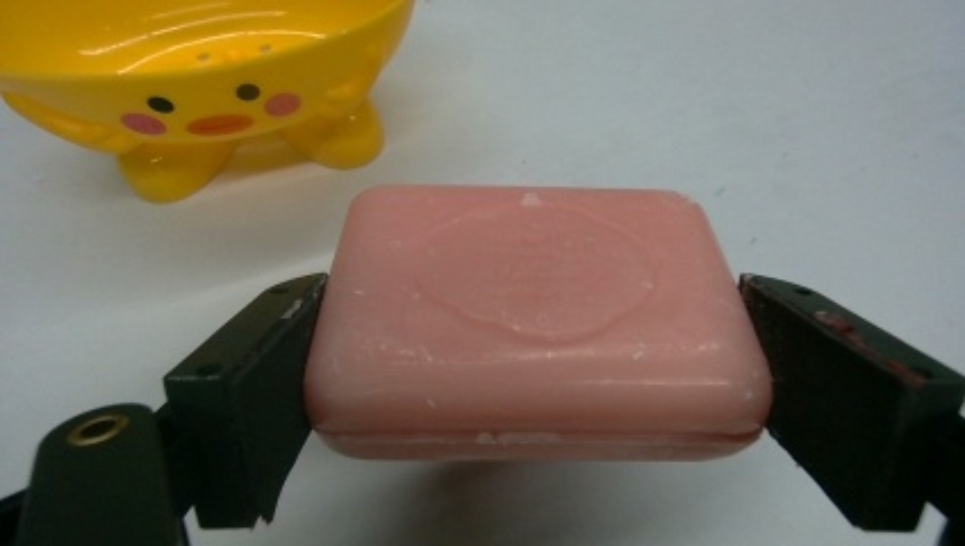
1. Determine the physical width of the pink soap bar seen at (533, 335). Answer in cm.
4.8 centimeters
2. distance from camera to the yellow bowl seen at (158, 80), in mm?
118 millimeters
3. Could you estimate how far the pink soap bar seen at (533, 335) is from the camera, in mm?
75 millimeters
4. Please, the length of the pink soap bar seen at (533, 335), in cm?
7.0 centimeters
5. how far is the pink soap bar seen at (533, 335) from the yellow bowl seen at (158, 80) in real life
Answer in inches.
4.4 inches
